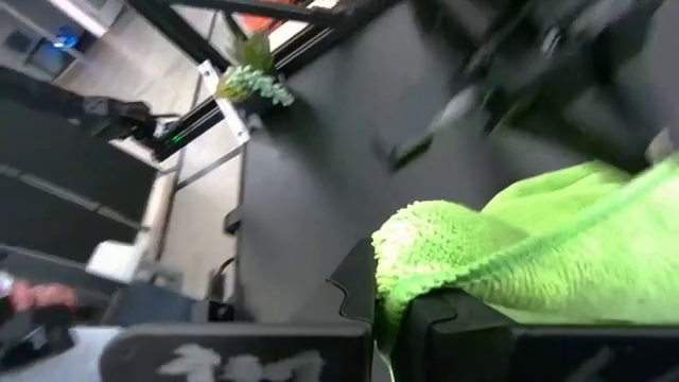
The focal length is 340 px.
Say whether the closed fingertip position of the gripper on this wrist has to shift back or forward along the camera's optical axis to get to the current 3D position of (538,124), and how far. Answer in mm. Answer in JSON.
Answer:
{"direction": "forward", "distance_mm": 60}

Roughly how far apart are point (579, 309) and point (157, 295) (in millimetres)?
1215

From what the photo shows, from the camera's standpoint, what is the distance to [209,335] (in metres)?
0.03

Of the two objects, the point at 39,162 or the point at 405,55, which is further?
the point at 39,162

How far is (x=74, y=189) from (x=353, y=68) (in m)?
2.29

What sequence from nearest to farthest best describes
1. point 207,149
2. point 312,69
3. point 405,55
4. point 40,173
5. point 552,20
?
1. point 552,20
2. point 405,55
3. point 312,69
4. point 40,173
5. point 207,149

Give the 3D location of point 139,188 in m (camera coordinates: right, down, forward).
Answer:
(-1.472, -0.036, 2.493)

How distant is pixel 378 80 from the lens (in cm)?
47.8

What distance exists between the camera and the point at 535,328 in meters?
0.03

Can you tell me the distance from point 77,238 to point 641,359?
256.1cm

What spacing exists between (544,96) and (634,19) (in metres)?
0.05

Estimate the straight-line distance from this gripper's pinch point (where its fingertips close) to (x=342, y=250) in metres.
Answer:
0.27

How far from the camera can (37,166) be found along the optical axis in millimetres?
1948

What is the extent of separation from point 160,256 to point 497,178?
2304mm

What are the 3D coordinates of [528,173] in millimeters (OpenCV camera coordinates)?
(166, -17, 301)

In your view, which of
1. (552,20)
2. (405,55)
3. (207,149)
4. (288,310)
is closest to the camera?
(552,20)

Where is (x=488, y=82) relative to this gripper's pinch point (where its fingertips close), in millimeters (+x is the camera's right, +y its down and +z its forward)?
(59, -71, 52)

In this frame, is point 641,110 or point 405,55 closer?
point 641,110

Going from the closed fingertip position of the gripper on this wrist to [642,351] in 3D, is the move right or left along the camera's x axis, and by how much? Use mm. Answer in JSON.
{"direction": "right", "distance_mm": 20}

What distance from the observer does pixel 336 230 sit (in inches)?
15.50

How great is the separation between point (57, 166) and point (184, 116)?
1.88m

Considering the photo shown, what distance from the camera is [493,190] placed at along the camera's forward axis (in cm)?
31.3

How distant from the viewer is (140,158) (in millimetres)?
2573

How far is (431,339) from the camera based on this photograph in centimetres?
5.8

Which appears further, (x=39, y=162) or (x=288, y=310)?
(x=39, y=162)

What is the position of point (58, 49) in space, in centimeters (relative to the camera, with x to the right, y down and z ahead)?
(-350.2, -178.8, 421.7)

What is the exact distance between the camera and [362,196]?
396 mm
